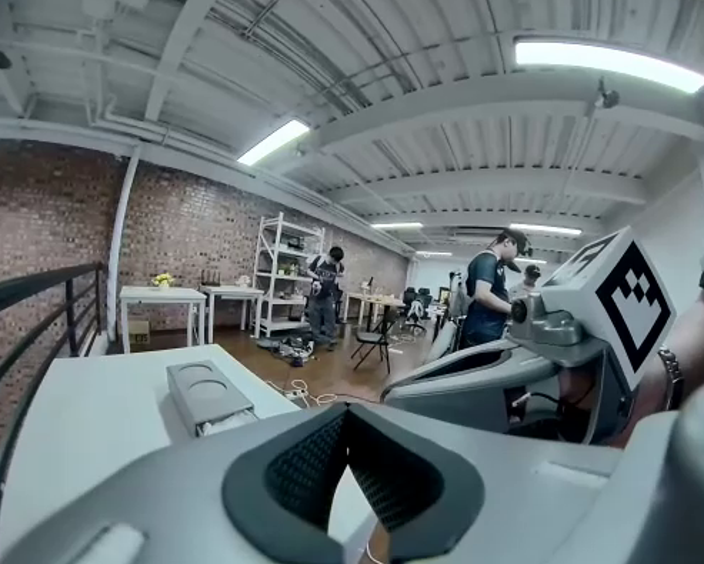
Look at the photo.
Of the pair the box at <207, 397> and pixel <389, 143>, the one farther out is pixel <389, 143>.
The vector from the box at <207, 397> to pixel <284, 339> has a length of 2.58 metres.
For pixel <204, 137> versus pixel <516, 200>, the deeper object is pixel <516, 200>.
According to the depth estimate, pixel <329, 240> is 4.51 metres from the camera.
